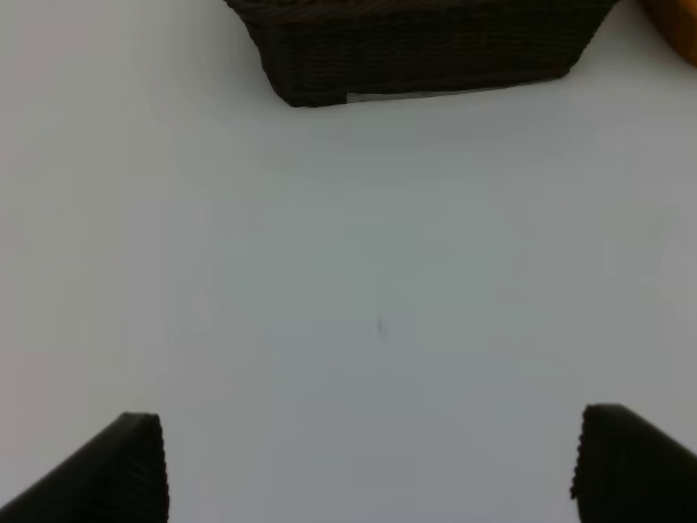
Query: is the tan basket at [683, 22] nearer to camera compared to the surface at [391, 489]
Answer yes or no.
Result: no
